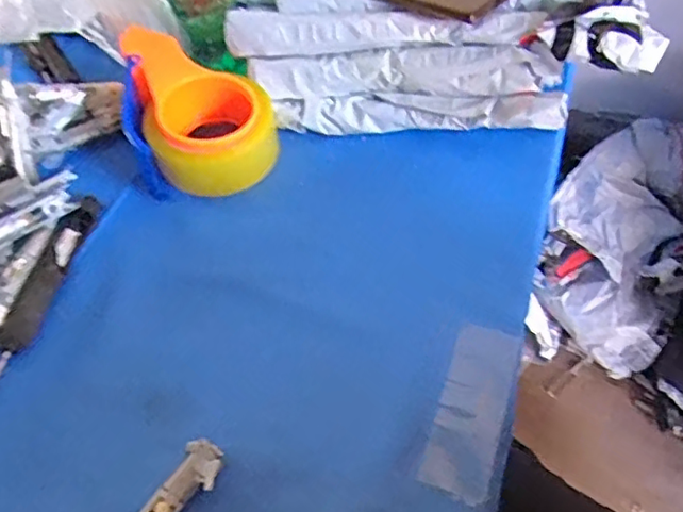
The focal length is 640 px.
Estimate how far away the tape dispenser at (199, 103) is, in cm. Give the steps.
Edge pixels: (175, 39), (176, 190)
Actual span: about 13.0 cm
Apparent span = sqrt((176 - 175)^2 + (190 - 39)^2) = 151 px
Distance = focal length * actual span / apparent span = 640 * 13.0 / 151 = 55.1 cm
